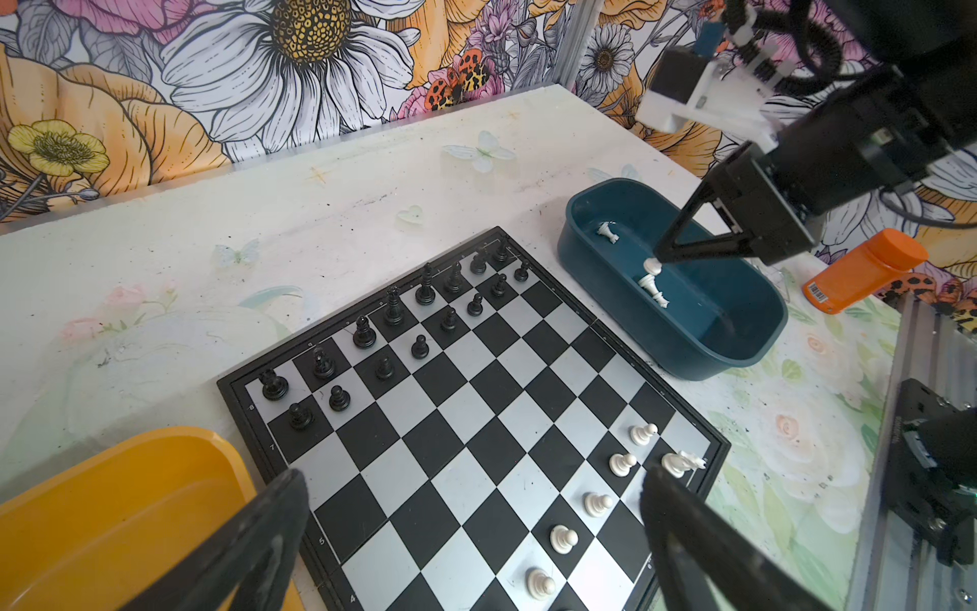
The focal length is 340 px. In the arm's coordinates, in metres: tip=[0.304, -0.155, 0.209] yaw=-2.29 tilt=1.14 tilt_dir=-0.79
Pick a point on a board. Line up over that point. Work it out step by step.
Board: at (463, 454)
Spot straight below the gripper: (432, 549)
Error right in the image ~ 0.019 m
Error up in the image ~ 0.058 m
Image right, in the arm's axes = (cos(yaw), sin(yaw)) = (cos(-2.29), sin(-2.29)) = (-0.659, -0.752)
Image up, in the arm's axes = (-sin(yaw), cos(yaw)) = (0.752, -0.659)
Move = error right * image right + error up * image up = 0.019 * (-0.659, -0.752) + 0.058 * (0.752, -0.659) = (0.031, -0.053) m
New position = tip + move = (0.304, -0.155) + (0.031, -0.053) = (0.335, -0.208) m
Length of the move = sqrt(0.031**2 + (-0.053)**2) = 0.061 m
Lined up before the move (within 0.02 m)? 0.061 >= 0.02, so no
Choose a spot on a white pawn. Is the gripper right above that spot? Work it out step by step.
White pawn: at (565, 537)
Spot straight below the gripper: (432, 549)
Error right in the image ~ 0.092 m
Error up in the image ~ 0.006 m
Image right, in the arm's axes = (cos(yaw), sin(yaw)) = (cos(-2.29), sin(-2.29)) = (-0.659, -0.752)
Image up, in the arm's axes = (-sin(yaw), cos(yaw)) = (0.752, -0.659)
Move = error right * image right + error up * image up = 0.092 * (-0.659, -0.752) + 0.006 * (0.752, -0.659) = (-0.056, -0.073) m
New position = tip + move = (0.304, -0.155) + (-0.056, -0.073) = (0.248, -0.228) m
Length of the move = sqrt((-0.056)**2 + (-0.073)**2) = 0.092 m
Lined up (within 0.02 m)? 0.092 >= 0.02, so no
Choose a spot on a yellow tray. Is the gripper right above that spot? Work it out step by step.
Yellow tray: at (99, 529)
Spot straight below the gripper: (432, 549)
Error right in the image ~ -0.207 m
Error up in the image ~ 0.009 m
Image right, in the arm's axes = (cos(yaw), sin(yaw)) = (cos(-2.29), sin(-2.29)) = (-0.659, -0.752)
Image up, in the arm's axes = (-sin(yaw), cos(yaw)) = (0.752, -0.659)
Move = error right * image right + error up * image up = -0.207 * (-0.659, -0.752) + 0.009 * (0.752, -0.659) = (0.143, 0.150) m
New position = tip + move = (0.304, -0.155) + (0.143, 0.150) = (0.447, -0.005) m
Length of the move = sqrt(0.143**2 + 0.150**2) = 0.207 m
Lined up (within 0.02 m)? 0.207 >= 0.02, so no
